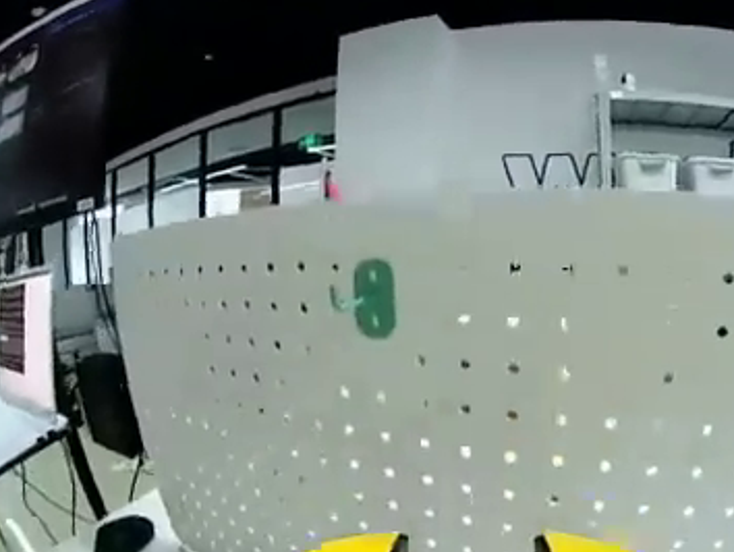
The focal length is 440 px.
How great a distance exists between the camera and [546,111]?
2.422 meters

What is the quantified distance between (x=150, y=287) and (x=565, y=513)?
368 millimetres

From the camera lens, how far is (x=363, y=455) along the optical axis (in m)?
0.260

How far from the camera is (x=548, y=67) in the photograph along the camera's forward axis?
238.2 cm

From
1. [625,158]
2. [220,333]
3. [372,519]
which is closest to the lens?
[372,519]

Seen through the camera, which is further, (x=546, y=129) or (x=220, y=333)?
(x=546, y=129)

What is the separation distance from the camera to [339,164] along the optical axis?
2.951 meters

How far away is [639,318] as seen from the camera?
0.563 feet

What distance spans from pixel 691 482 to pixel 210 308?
13.13 inches

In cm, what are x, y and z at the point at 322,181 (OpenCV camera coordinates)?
(-30.4, -61.5, 282.3)

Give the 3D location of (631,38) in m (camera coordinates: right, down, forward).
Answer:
(1.531, -1.576, 2.099)

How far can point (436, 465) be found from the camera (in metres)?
0.234

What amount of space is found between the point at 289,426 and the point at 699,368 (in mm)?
256

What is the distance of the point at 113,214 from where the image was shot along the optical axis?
5.079 meters

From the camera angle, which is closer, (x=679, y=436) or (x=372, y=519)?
(x=679, y=436)

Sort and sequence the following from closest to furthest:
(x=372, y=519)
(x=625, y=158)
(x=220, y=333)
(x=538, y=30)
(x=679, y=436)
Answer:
(x=679, y=436) < (x=372, y=519) < (x=220, y=333) < (x=625, y=158) < (x=538, y=30)

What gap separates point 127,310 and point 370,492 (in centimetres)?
29.8

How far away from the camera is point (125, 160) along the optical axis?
16.571ft

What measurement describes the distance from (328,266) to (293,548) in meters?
0.243

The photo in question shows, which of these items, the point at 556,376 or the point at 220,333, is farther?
the point at 220,333

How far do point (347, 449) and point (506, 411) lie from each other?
0.111 m

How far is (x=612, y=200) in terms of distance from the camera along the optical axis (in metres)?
0.174

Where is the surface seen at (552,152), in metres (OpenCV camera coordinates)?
(1.091, -0.783, 2.432)
